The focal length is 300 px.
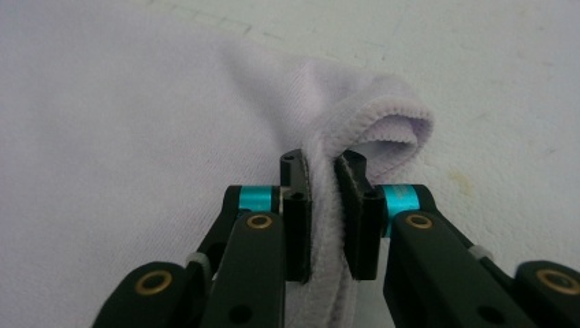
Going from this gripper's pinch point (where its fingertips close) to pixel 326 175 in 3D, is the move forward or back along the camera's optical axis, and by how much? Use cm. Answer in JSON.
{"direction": "back", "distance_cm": 2.1}

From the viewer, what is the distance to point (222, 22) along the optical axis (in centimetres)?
17.4

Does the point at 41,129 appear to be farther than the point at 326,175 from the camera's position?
Yes

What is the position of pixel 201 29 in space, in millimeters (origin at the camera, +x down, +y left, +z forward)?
(-77, 50, 170)

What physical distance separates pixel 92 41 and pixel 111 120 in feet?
0.232

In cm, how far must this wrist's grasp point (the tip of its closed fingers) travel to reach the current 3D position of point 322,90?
3.7

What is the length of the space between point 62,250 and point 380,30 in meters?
0.177

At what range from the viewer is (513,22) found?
14.7 cm

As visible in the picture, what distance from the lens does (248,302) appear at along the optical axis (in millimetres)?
48

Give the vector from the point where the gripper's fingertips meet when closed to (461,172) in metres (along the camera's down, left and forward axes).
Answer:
(-0.003, -0.057, 0.001)

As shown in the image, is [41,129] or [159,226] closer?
[159,226]

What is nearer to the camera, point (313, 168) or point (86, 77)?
point (313, 168)

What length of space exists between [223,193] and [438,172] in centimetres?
8.3

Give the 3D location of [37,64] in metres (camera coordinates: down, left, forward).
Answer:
(-0.059, 0.150, 0.176)

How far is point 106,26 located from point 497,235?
0.765ft

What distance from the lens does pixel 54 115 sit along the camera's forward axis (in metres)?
0.154

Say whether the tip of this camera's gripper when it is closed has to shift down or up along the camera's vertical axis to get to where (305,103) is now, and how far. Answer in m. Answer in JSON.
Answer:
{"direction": "up", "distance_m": 0.030}

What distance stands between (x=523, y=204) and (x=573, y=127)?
42 millimetres

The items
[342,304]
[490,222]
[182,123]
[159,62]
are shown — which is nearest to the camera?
[342,304]

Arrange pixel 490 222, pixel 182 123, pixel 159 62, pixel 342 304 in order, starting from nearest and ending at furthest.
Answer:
pixel 342 304 < pixel 490 222 < pixel 182 123 < pixel 159 62

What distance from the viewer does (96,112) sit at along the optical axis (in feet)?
0.496

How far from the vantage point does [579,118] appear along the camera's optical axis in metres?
0.118

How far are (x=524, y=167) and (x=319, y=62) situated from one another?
90mm

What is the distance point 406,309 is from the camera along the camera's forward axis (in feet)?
0.205

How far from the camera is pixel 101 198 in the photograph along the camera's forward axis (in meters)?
0.126

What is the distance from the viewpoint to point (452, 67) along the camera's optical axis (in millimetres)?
138

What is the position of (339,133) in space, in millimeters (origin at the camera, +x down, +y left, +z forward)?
(-9, -16, 93)
